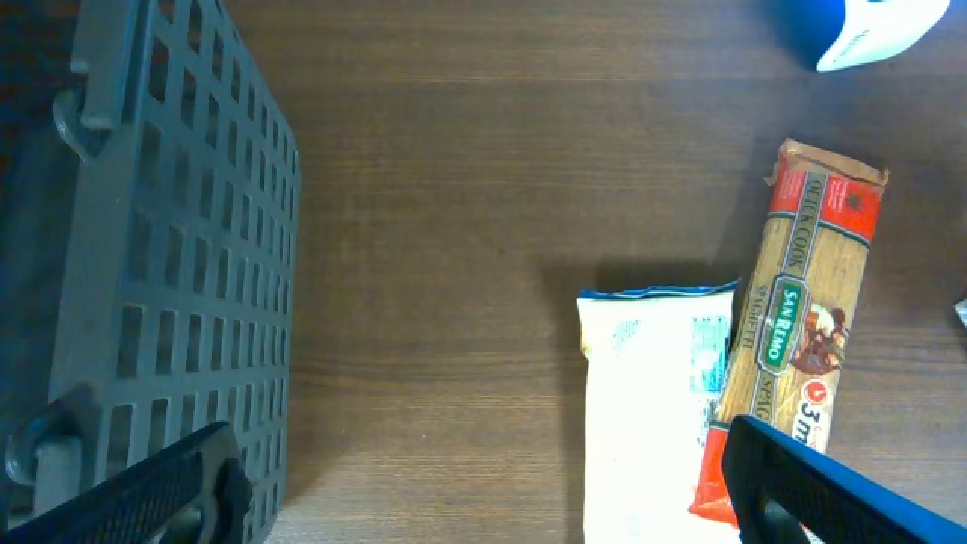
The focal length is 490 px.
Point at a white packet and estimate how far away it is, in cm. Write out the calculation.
Position in the image: (656, 327)
Edge pixels: (586, 414), (712, 413)
Apparent size = √((712 − 586)² + (414 − 413)²) = 126 px
Physical size ≈ 9.5 cm
Depth = focal length × physical size ÷ apparent size = 490 × 9.5 ÷ 126 = 36.9 cm
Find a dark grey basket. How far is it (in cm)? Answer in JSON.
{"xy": [173, 327], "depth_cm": 21.5}
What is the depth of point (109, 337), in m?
0.16
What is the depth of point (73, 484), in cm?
15.1
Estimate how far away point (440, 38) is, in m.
0.47
